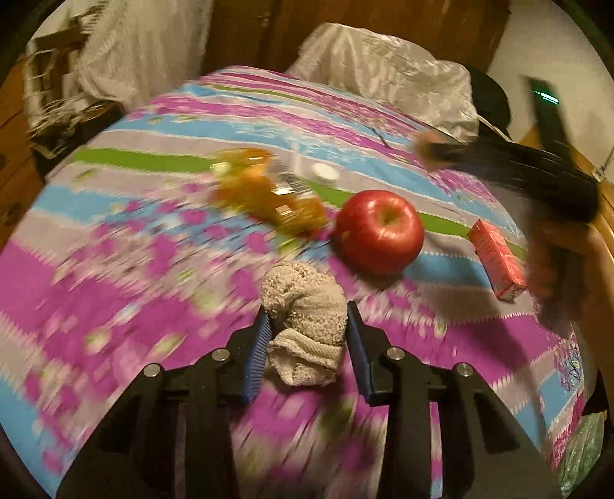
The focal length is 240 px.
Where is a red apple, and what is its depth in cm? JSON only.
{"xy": [379, 230], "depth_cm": 17.9}
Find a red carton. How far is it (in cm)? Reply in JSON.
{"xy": [497, 261], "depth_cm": 25.8}
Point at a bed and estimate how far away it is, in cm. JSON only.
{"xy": [134, 299], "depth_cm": 12.5}
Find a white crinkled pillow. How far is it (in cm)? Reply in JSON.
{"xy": [388, 73], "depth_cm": 107.3}
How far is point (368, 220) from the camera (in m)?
0.182
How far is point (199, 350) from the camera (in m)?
0.120
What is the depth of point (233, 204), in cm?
20.8
